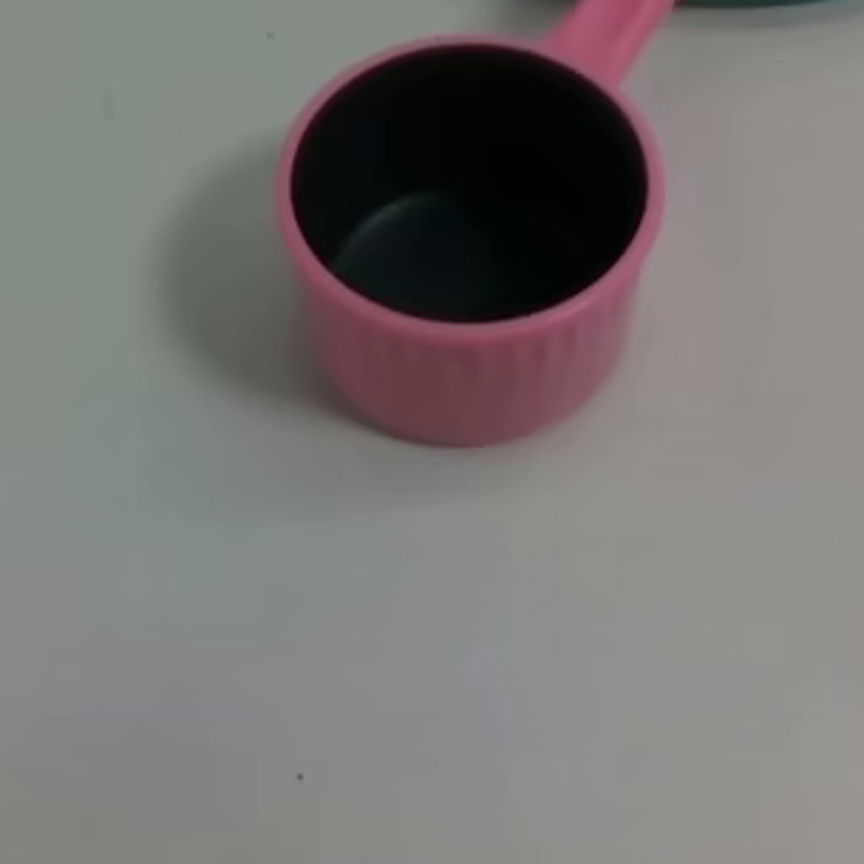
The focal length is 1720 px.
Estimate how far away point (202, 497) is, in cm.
41.8
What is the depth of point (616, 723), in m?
0.373
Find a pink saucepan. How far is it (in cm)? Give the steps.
Pixel: (468, 182)
Edge pixels: (355, 68), (662, 166)
Size in the image = √((662 − 355)² + (166 − 68)²) = 322 px
Physical size ≈ 7.5 cm
Depth = focal length × physical size ÷ size in the image = 1720 × 7.5 ÷ 322 = 40.1 cm
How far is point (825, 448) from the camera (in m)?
0.412
